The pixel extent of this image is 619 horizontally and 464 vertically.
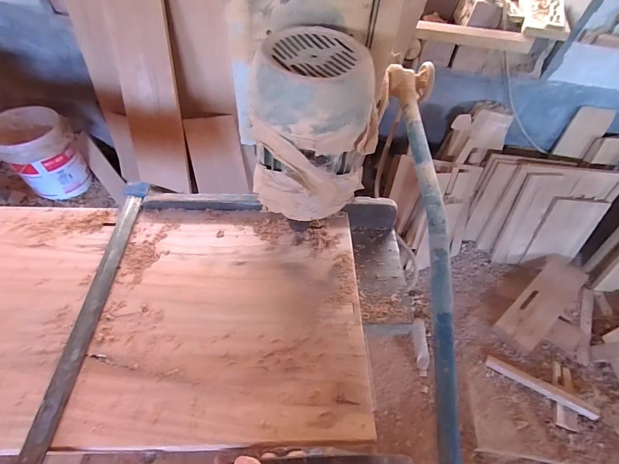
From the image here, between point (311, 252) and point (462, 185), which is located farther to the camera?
point (462, 185)

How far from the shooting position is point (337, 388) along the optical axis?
18.67 inches

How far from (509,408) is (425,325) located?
1.371 ft

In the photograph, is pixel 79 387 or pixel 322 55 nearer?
pixel 322 55

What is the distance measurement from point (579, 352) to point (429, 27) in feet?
4.72

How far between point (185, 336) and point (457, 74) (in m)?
1.36

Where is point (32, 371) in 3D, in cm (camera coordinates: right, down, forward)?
(-39.5, 19.9, 47.0)

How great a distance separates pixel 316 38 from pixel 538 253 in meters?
1.64

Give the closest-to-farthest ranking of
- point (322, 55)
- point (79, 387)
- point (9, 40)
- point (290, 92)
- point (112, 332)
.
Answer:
point (290, 92) < point (322, 55) < point (79, 387) < point (112, 332) < point (9, 40)

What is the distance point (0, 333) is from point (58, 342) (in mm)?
97

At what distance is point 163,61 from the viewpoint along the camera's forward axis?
1.19m

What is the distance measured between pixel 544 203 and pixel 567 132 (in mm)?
298

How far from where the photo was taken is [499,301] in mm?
1547

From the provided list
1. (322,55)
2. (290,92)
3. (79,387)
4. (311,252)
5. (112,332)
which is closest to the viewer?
(290,92)

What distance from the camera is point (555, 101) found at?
127.2 centimetres

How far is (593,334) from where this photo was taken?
1458mm

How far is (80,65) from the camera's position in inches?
60.41

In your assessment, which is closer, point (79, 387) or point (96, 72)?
point (79, 387)

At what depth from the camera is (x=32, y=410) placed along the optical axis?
45.2 cm

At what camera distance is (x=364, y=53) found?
1.293ft

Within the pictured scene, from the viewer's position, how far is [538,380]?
129.4 cm

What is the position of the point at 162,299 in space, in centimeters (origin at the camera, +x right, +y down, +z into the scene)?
(-24.1, 11.0, 53.8)

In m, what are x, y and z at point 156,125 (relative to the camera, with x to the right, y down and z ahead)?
(-0.591, -0.411, 1.276)
